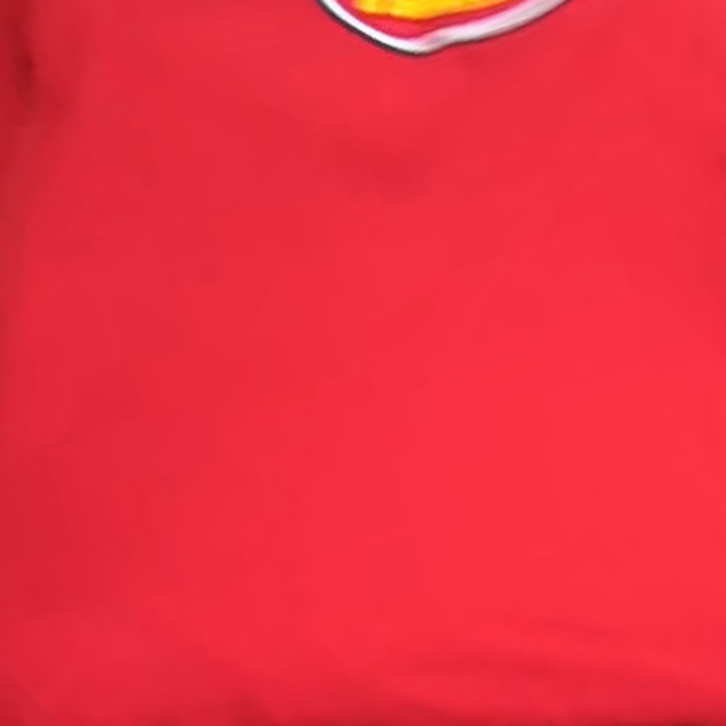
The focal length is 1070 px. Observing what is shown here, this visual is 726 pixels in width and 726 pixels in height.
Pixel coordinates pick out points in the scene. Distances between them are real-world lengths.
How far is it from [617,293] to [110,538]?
31.7cm

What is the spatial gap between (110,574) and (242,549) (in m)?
0.071

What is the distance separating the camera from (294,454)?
0.631m

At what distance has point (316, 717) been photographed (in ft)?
1.883

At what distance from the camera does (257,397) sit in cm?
63.5

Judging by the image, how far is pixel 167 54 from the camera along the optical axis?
659 mm

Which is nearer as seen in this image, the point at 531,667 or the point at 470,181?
the point at 531,667

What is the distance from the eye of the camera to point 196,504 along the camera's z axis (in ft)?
1.996

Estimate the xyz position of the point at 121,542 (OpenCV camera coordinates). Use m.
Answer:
(-0.129, 0.098, 0.588)

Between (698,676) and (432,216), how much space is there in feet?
1.010

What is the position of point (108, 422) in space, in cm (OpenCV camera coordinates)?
(-13.7, 3.4, 60.7)

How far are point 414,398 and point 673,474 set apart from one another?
160 mm

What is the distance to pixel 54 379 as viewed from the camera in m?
0.604

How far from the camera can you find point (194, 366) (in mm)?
630

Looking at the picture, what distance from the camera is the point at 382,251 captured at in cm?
65.3

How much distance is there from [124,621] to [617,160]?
376mm

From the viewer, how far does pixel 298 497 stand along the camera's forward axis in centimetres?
62.2

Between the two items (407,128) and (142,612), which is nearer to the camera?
(142,612)

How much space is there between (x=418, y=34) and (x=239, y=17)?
105 millimetres

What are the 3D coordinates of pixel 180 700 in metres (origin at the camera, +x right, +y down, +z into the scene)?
(-0.098, 0.181, 0.571)
